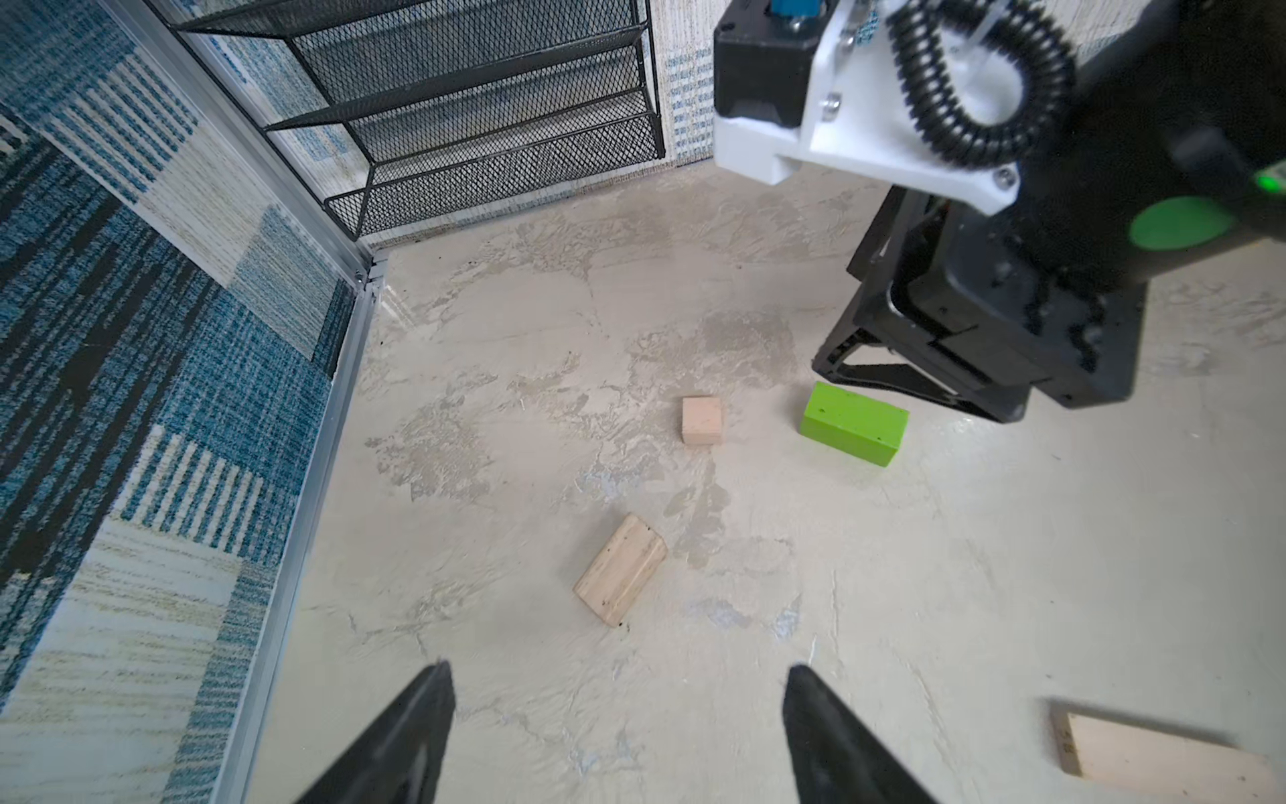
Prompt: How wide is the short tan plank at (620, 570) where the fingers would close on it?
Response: 3.4 cm.

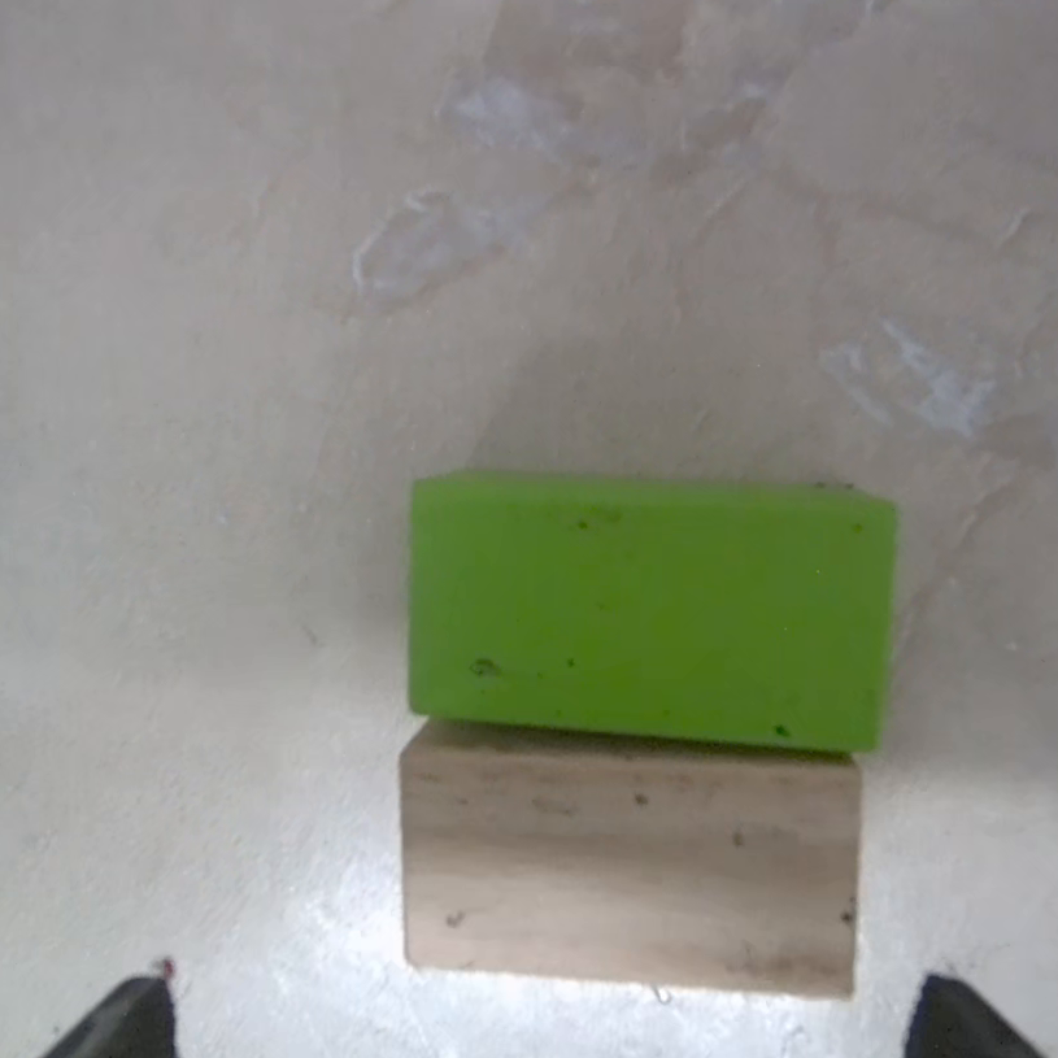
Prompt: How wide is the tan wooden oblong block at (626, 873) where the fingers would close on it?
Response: 3.0 cm.

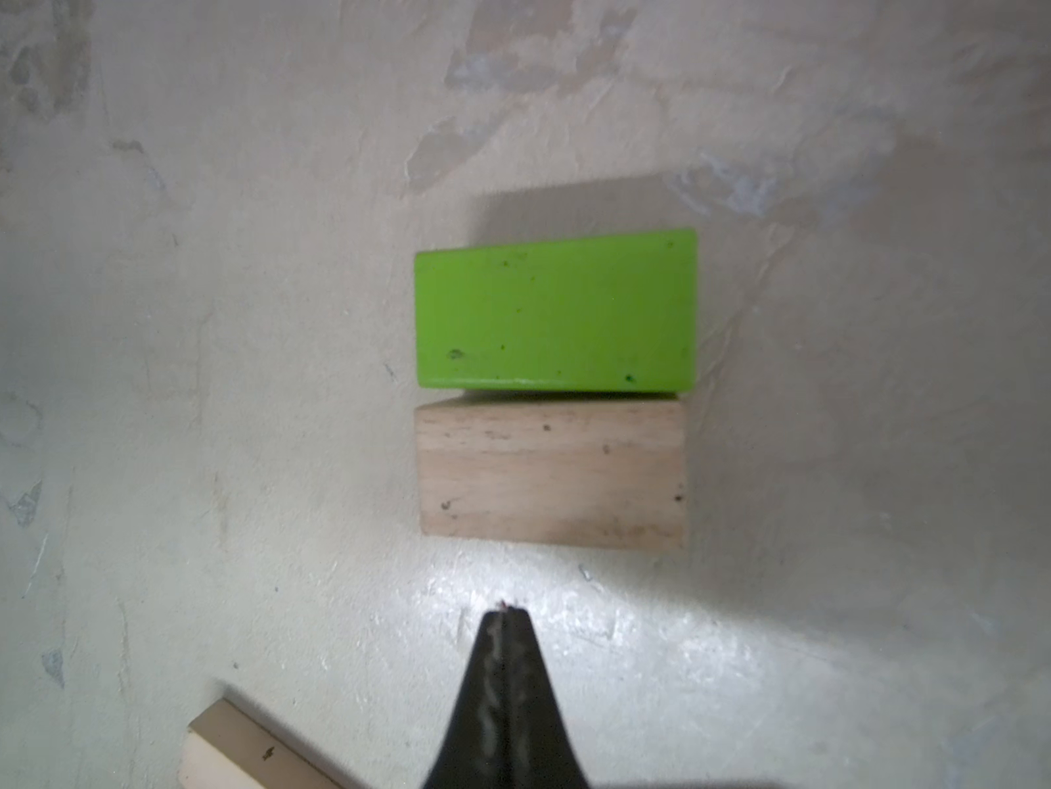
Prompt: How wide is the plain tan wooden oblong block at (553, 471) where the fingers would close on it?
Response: 2.9 cm.

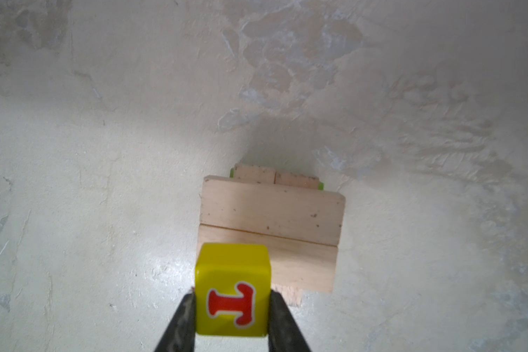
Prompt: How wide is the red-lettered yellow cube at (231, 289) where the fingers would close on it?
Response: 2.8 cm.

